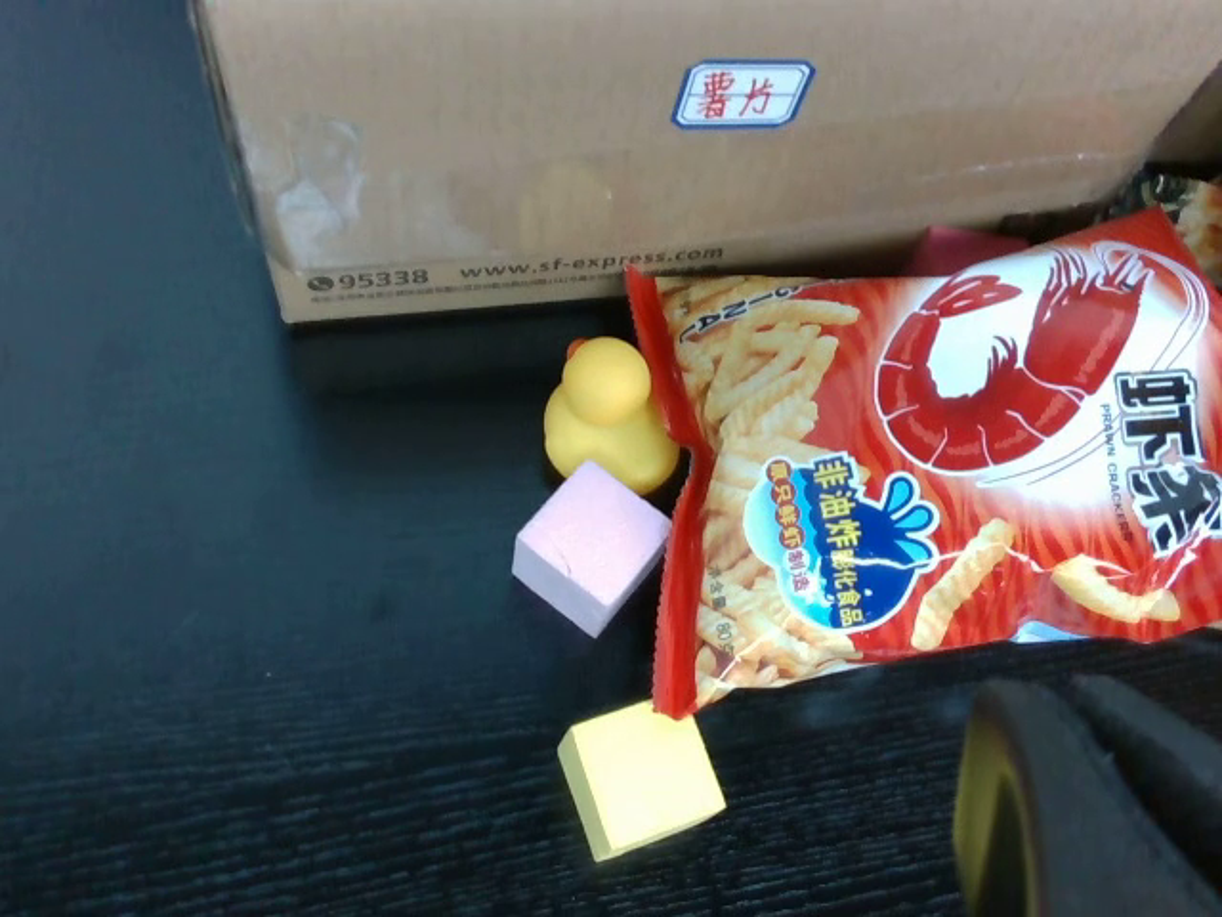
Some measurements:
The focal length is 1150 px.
Does the yellow duck have a width above 0.07 meters? Return a boolean. -> false
The box at x=443, y=153: which way does the snack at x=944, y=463 have to move to get there, right or left? -> left
The snack doesn't move. Which way, right or left, does the yellow duck need to travel in the image to reach it? -> right
Look at the snack: is the pink block at x=587, y=549 to its left or its right in the photo? -> left
With respect to the box at x=443, y=153, does the yellow duck appear down or up in the frame? -> down
